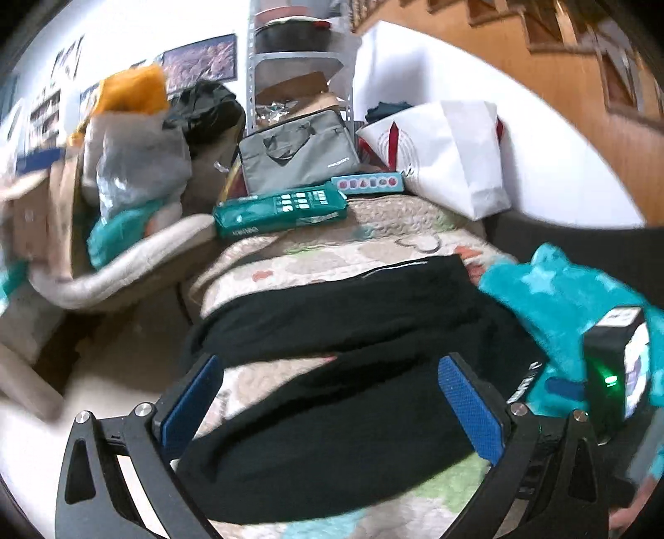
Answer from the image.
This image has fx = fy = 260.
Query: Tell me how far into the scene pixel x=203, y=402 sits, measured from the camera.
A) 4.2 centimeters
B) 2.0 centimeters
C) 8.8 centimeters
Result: C
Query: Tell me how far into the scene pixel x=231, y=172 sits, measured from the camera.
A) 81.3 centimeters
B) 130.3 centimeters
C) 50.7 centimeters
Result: A
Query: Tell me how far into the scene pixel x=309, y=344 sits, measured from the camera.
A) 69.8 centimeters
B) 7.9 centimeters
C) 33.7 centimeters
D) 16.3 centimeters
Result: C
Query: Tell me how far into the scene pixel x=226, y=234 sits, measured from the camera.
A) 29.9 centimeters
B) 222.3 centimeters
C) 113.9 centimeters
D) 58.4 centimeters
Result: D
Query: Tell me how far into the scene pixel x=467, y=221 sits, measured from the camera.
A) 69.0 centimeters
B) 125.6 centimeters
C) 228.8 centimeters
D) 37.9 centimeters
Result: A
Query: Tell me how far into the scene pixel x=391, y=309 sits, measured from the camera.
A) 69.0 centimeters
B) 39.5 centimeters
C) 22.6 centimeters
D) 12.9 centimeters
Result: B
